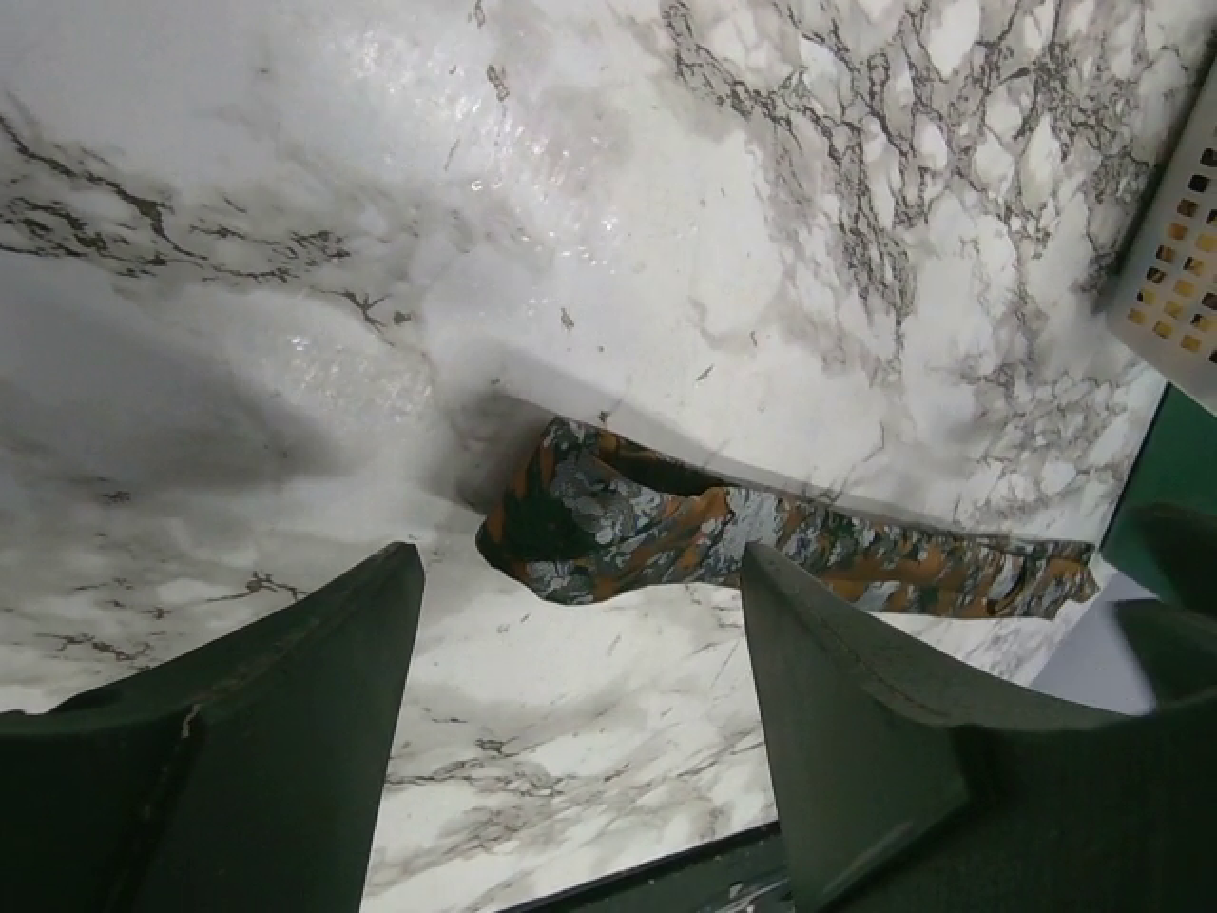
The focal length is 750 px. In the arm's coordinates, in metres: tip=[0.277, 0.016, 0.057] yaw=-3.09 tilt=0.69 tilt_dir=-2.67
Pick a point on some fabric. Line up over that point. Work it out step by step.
Fabric: at (601, 518)
Spot straight below the gripper: (471, 456)
Error right in the image ≈ 0.015 m
Error up in the image ≈ -0.005 m
Image right, in the arm's axes = (cos(yaw), sin(yaw)) = (cos(-3.09), sin(-3.09)) = (-0.999, -0.052)
Image up, in the arm's axes = (-sin(yaw), cos(yaw)) = (0.052, -0.999)
Move = error right * image right + error up * image up = 0.015 * (-0.999, -0.052) + (-0.005) * (0.052, -0.999) = (-0.015, 0.004) m
Goal = tip + move = (0.277, 0.016) + (-0.015, 0.004) = (0.262, 0.020) m
Length of the move = sqrt((-0.015)^2 + 0.004^2) = 0.016 m
Lined up to begin with (within 0.02 m)? 0.016 < 0.02, so yes
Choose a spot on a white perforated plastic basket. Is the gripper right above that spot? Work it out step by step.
White perforated plastic basket: at (1164, 299)
Spot straight below the gripper: (471, 456)
Error right in the image ≈ 0.334 m
Error up in the image ≈ -0.031 m (measured in the arm's xy plane; from this camera angle, the point appears above the landing spot)
Image right, in the arm's axes = (cos(yaw), sin(yaw)) = (cos(-3.09), sin(-3.09)) = (-0.999, -0.052)
Image up, in the arm's axes = (-sin(yaw), cos(yaw)) = (0.052, -0.999)
Move = error right * image right + error up * image up = 0.334 * (-0.999, -0.052) + (-0.031) * (0.052, -0.999) = (-0.335, 0.014) m
Goal = tip + move = (0.277, 0.016) + (-0.335, 0.014) = (-0.058, 0.030) m
Length of the move = sqrt((-0.335)^2 + 0.014^2) = 0.335 m
Lined up (within 0.02 m)? 0.335 >= 0.02, so no
